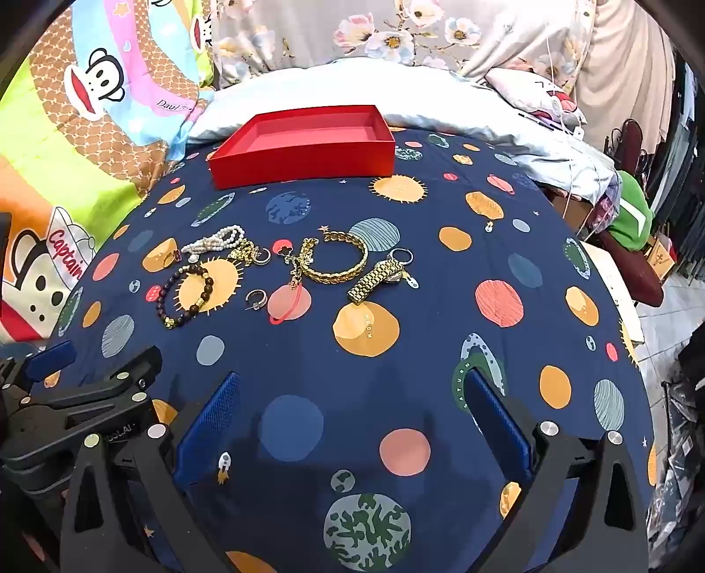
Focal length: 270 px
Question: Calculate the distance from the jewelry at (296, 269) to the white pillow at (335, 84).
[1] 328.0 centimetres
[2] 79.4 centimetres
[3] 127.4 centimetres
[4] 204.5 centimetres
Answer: 2

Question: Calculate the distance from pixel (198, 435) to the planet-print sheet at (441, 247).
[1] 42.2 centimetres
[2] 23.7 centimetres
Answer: 2

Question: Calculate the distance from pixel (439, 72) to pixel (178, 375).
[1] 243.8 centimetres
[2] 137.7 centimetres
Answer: 2

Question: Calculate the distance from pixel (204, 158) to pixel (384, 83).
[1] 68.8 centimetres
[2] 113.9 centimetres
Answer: 1

